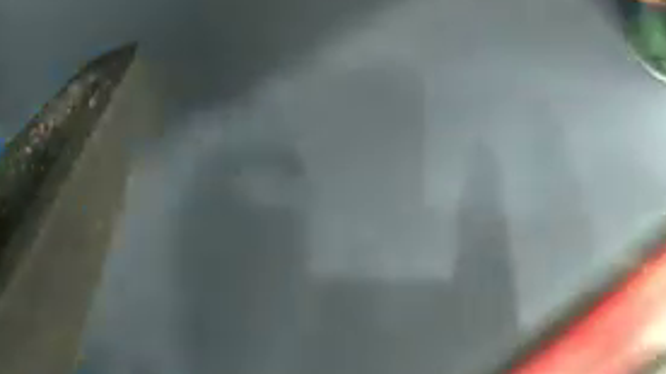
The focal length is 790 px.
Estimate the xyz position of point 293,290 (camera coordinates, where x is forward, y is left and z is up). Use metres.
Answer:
(0.258, 0.012, -0.033)

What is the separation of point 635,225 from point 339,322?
10.3 cm

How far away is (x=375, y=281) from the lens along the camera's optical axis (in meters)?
0.258

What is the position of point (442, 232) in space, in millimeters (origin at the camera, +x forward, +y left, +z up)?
(261, -37, -15)

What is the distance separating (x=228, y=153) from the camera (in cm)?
27.2

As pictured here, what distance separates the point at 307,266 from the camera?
0.260 metres

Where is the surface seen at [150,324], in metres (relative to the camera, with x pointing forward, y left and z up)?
(0.257, 0.056, -0.043)

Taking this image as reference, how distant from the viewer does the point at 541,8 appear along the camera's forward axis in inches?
11.13

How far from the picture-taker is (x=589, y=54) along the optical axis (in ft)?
0.909

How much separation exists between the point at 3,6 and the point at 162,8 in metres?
0.058

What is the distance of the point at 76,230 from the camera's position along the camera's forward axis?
0.333ft

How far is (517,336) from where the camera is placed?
0.823 ft

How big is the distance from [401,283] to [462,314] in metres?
0.022

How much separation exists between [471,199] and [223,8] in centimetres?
11.3

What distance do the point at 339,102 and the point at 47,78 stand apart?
10.2 centimetres

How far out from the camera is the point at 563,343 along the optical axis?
9.93 inches

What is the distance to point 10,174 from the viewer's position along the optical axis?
0.098m

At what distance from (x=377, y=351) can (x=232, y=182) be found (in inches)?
2.87
